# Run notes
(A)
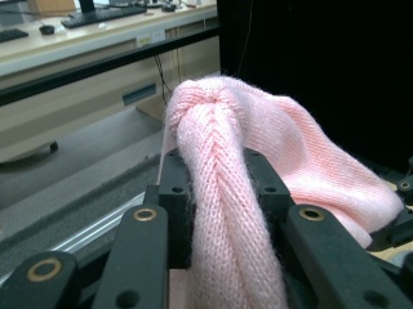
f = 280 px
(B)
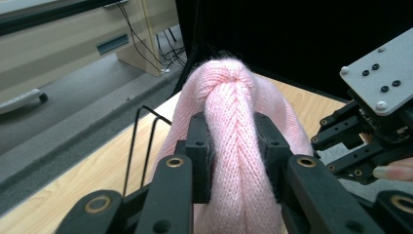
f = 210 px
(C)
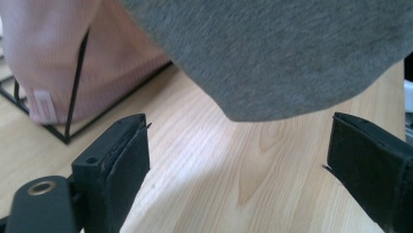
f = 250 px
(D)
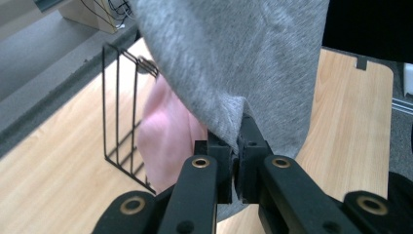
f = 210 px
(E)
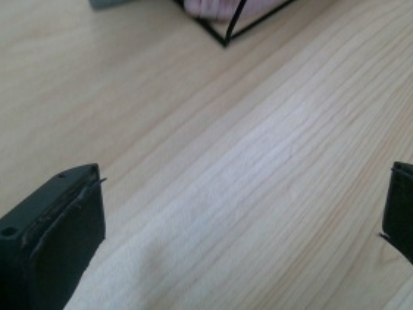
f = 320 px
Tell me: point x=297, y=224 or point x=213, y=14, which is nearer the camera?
point x=297, y=224
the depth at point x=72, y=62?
19.6 cm
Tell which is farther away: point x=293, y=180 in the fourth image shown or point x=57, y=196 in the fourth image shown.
point x=57, y=196 in the fourth image shown
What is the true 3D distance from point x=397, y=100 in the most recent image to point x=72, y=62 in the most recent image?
19.8 cm
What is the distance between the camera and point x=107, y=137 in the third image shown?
7.9 cm
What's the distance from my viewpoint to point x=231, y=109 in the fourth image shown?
9.0 cm
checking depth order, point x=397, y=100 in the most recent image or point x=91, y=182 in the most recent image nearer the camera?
point x=91, y=182 in the most recent image
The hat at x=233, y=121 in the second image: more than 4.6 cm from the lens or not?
yes
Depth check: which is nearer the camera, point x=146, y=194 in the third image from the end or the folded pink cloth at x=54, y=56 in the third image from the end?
the folded pink cloth at x=54, y=56 in the third image from the end
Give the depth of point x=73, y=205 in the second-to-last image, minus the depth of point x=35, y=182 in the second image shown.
-71.1 cm
